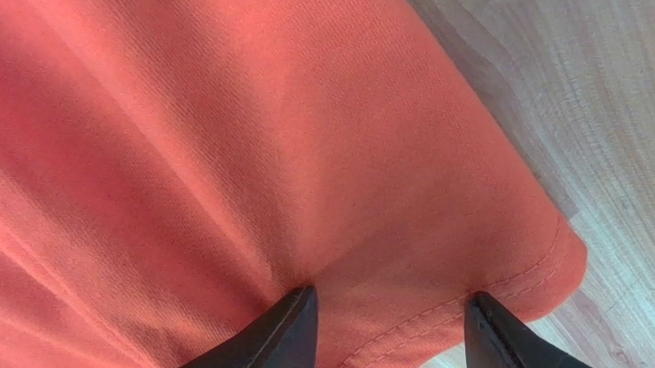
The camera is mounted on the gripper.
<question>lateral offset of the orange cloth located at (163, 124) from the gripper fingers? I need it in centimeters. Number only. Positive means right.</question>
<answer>-4.6</answer>
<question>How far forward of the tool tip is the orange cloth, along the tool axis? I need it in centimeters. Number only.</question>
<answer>1.1</answer>
